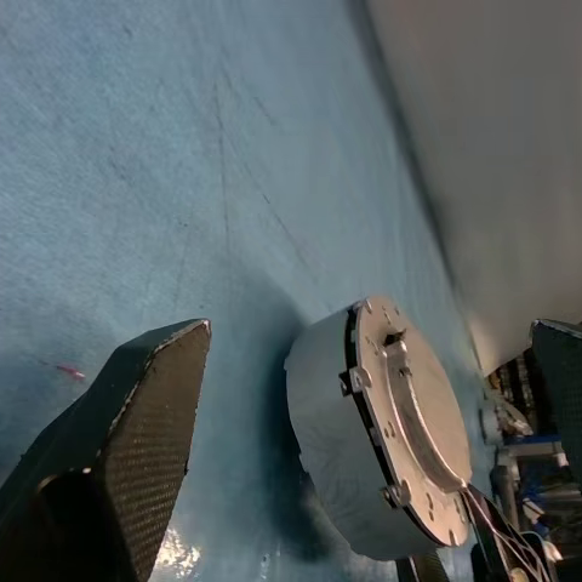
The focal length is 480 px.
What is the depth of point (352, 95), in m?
0.401
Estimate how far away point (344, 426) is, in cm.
14.6
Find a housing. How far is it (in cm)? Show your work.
Position in the image: (329, 450)
Endpoints: (347, 307), (412, 554)
Size in the image = √((412 − 347)² + (554 − 307)²) = 255 px
Actual size ≈ 8.4 cm
Depth = focal length × actual size / size in the image = 480 × 8.4 / 255 = 15.8 cm
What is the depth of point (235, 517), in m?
0.142
